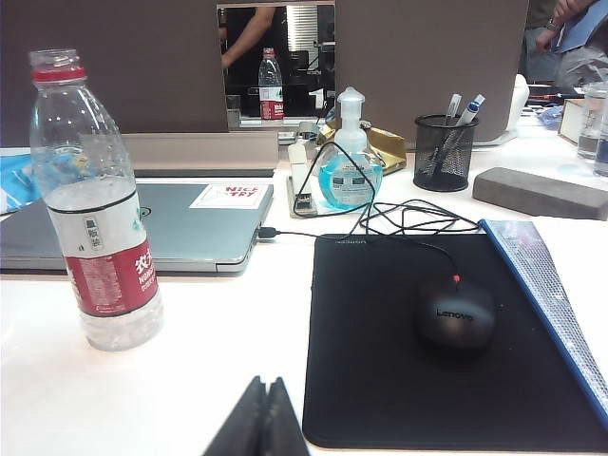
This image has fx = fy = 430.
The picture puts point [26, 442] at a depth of 0.28 meters.
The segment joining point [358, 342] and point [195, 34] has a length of 0.63 meters.
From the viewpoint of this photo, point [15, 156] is 0.75 meters away.
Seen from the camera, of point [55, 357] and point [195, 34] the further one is point [195, 34].
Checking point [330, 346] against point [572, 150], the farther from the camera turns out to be point [572, 150].
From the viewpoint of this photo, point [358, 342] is 0.35 meters away.
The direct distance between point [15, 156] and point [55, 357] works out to 0.55 meters.
